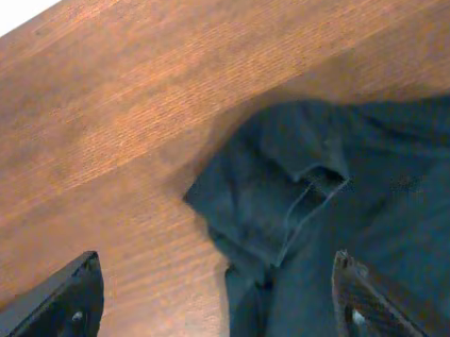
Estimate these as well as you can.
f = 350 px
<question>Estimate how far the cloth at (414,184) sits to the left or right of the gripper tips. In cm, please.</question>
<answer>right 13</answer>
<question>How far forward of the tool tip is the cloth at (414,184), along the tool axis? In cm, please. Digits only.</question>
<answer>13</answer>
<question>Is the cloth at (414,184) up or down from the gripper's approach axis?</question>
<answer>down</answer>
